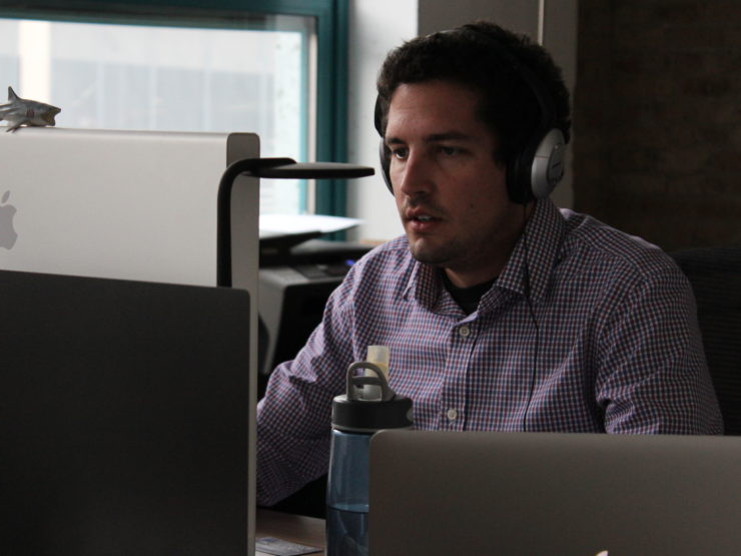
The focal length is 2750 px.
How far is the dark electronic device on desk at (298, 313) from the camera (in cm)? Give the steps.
Opposite edges: (369, 242), (260, 396)
Physical size ≈ 25.3 cm
Apparent size = √((369 - 260)² + (396 - 242)²) = 189 px
Depth = focal length · physical size / apparent size = 2750 · 25.3 / 189 = 368.1 cm
